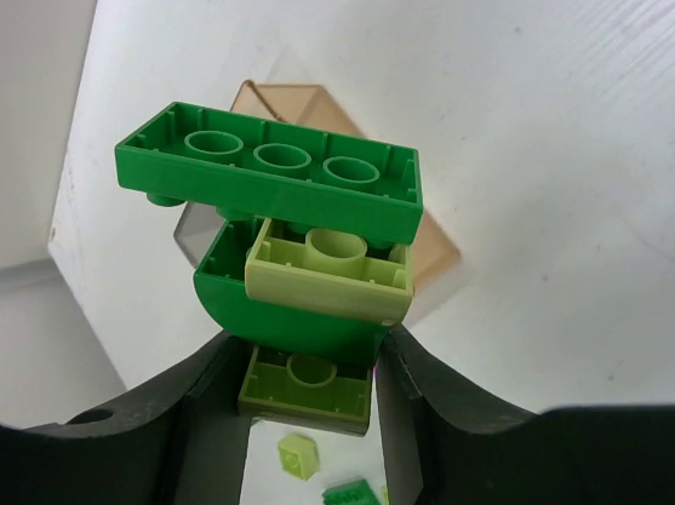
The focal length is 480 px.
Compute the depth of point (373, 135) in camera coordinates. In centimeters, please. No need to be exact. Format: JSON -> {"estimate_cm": 31}
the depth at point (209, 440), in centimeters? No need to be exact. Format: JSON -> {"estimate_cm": 8}
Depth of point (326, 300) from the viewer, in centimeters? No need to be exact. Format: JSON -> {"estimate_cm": 10}
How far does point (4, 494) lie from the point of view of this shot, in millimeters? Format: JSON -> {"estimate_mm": 37}
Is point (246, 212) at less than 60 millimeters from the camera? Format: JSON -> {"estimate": false}
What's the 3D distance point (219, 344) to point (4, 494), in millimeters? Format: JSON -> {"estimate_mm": 75}
